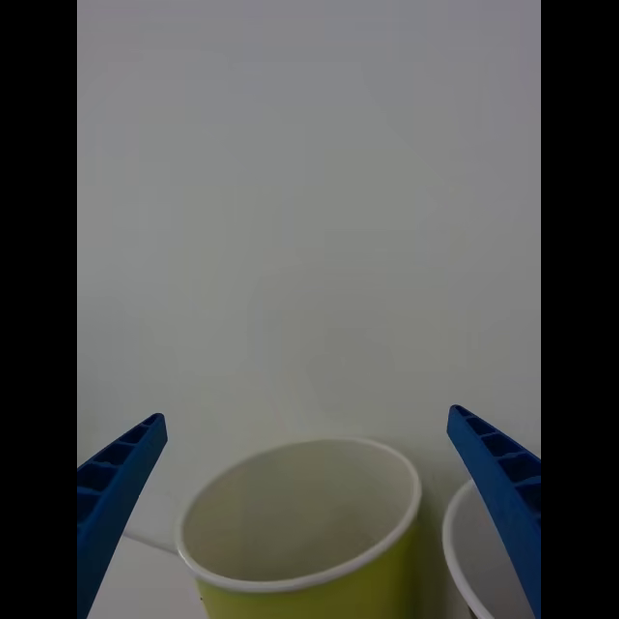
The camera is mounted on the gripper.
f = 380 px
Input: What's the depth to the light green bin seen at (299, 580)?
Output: 22.7 centimeters
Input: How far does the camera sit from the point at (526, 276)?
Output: 29.9 centimeters
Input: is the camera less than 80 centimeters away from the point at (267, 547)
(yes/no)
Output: yes
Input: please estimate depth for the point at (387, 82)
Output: 32.8 centimeters
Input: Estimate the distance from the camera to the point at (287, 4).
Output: 36.1 centimeters
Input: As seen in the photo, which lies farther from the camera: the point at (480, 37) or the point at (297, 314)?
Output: the point at (297, 314)
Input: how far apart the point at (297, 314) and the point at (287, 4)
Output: 30.3 centimeters
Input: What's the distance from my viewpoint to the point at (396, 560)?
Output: 26.8 centimeters
